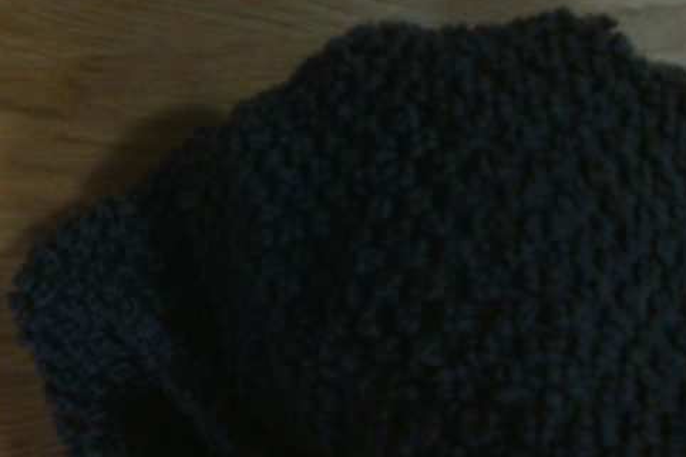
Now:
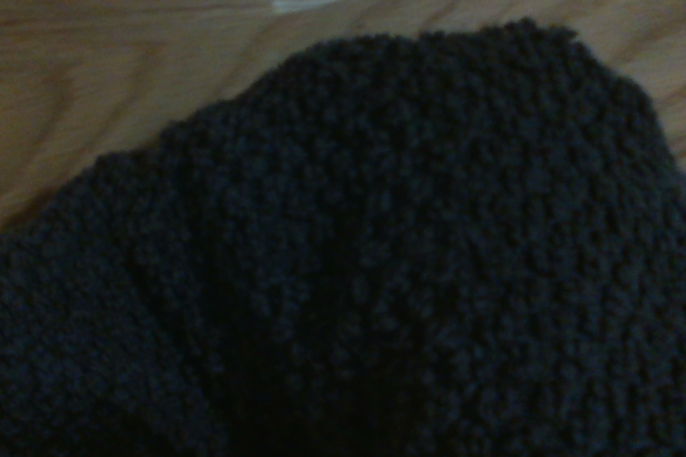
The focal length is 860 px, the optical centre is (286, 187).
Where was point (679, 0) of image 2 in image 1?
out of view
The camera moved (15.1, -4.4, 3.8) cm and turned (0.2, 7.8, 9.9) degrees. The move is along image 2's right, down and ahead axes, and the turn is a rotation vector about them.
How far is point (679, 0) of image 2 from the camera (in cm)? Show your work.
In image 1: out of view, so can't triangulate
Depth ~ 20.9 cm
